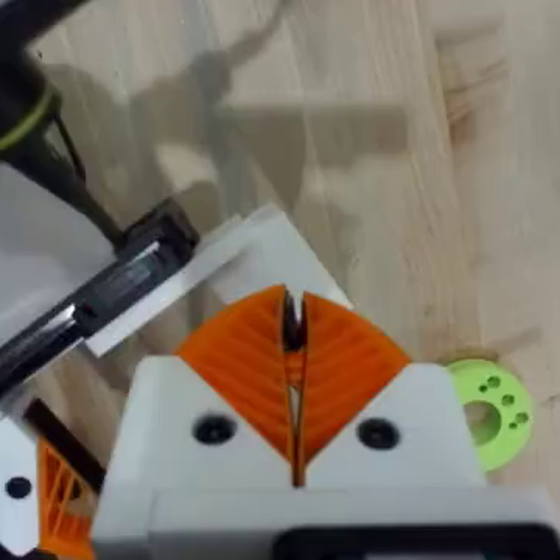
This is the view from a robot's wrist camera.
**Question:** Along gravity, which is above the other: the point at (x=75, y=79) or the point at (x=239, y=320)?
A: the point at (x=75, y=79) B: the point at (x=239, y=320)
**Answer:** B

